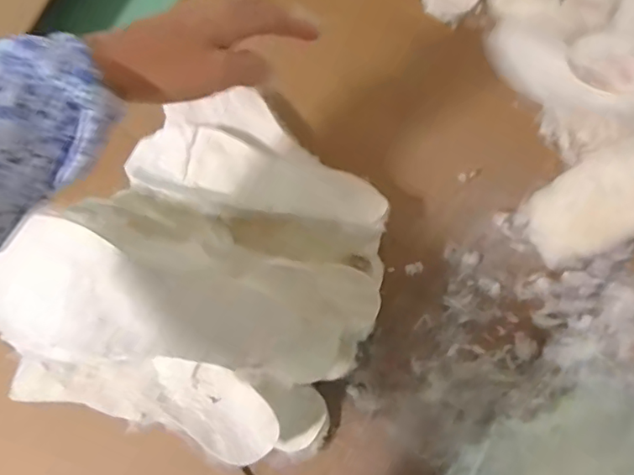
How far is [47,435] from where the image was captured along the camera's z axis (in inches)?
20.24

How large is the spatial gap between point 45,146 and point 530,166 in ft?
1.484

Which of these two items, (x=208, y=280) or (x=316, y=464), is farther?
(x=316, y=464)

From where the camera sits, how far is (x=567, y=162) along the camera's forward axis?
0.547 m

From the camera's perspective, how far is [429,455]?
50.3 cm

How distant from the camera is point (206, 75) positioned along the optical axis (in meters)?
0.307

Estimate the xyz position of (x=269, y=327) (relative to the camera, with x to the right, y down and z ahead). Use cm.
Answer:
(-3.7, 7.4, 44.7)

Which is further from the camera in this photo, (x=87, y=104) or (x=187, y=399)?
(x=187, y=399)

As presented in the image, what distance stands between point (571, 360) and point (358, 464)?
0.741ft

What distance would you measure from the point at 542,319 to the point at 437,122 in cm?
24.0

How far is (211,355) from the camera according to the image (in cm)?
44.5

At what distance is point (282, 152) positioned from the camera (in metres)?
0.556

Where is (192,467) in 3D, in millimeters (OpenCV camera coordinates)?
(-118, 224, 541)

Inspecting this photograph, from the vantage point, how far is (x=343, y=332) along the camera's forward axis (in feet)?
1.605

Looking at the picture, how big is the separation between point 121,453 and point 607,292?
477mm

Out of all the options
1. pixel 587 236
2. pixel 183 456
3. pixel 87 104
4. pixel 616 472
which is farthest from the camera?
pixel 183 456

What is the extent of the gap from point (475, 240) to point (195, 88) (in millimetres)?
345

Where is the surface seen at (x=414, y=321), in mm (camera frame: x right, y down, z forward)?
(100, 85, 533)

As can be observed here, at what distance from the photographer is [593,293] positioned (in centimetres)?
47.5

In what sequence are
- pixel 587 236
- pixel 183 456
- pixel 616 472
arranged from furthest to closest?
pixel 183 456 → pixel 587 236 → pixel 616 472

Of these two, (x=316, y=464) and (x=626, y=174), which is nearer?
(x=626, y=174)

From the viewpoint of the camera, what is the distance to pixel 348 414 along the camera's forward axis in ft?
1.734

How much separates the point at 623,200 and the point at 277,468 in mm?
418
